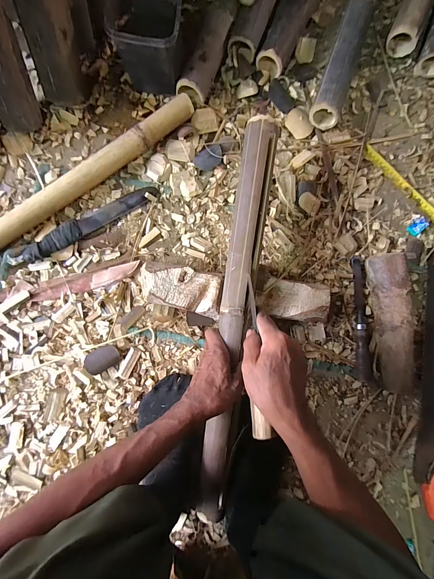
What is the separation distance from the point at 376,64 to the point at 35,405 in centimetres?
94.3

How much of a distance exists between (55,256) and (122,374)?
246 mm

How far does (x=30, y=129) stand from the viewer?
544mm

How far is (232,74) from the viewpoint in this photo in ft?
1.90

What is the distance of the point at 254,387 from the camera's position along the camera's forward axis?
340mm

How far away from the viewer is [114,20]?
48.6 centimetres

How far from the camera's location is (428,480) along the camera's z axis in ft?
1.63

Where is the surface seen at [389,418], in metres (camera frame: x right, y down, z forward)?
(0.334, 0.251, 0.527)

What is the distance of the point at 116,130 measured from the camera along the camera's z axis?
1.877 ft

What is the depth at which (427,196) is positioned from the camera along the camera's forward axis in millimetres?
584

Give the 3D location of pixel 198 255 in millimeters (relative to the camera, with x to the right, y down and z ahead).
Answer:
(-35, -64, 549)

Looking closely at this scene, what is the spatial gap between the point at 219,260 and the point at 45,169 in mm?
367

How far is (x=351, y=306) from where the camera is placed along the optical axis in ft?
1.80

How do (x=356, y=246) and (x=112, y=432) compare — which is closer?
(x=112, y=432)

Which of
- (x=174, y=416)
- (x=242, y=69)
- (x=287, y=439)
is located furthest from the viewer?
(x=242, y=69)

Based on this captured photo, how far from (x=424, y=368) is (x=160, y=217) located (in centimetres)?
58.7

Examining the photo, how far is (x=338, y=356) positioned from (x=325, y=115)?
0.48 metres

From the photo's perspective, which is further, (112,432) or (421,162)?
(421,162)

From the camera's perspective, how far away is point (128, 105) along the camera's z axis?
0.58m

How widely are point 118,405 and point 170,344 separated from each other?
0.14 meters

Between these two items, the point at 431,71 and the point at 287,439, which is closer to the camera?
the point at 287,439

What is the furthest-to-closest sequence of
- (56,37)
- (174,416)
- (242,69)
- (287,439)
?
(242,69) → (56,37) → (174,416) → (287,439)

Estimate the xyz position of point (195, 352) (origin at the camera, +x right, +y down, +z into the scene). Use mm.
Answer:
(-40, 118, 529)
